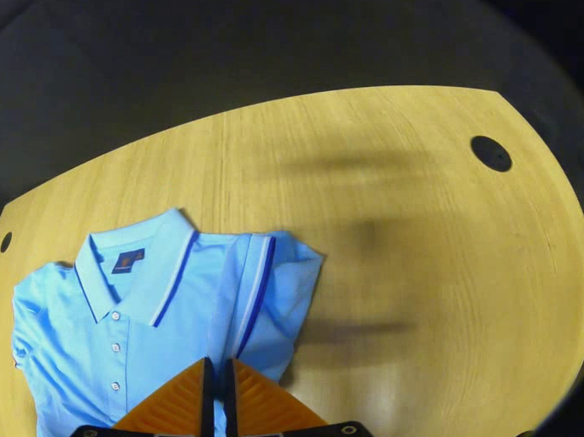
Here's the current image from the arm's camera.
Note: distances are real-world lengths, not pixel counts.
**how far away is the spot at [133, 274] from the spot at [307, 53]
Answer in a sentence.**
Measured in 3D, the distance from the spot at [307, 53] to the spot at [133, 274] is 316 millimetres.

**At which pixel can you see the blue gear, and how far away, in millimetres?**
I can't see the blue gear here.

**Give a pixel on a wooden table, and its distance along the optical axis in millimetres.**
[432, 272], 185 millimetres

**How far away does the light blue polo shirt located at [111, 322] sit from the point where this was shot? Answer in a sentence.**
In camera coordinates, the light blue polo shirt located at [111, 322] has a depth of 196 millimetres.

